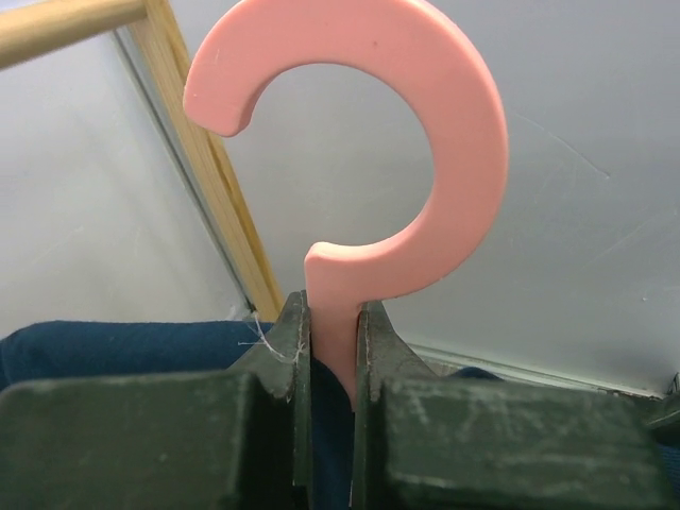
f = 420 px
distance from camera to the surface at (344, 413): 14 cm.
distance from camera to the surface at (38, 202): 51 cm.
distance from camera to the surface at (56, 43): 28 cm.
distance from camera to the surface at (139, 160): 62 cm.
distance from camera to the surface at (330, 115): 53 cm.
